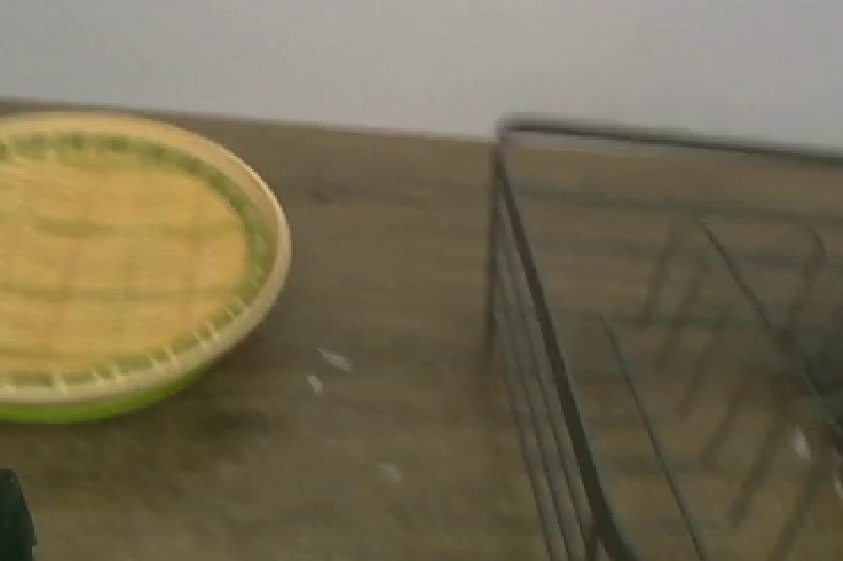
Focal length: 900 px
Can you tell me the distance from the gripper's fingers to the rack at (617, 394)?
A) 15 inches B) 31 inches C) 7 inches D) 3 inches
A
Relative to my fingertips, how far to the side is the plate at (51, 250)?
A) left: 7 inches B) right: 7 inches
A
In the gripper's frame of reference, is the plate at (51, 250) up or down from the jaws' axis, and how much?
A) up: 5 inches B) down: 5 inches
B
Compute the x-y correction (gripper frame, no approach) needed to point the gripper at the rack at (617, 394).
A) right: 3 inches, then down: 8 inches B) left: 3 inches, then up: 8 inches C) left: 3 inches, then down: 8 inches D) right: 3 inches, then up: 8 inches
A
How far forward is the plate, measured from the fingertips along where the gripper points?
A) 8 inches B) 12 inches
B
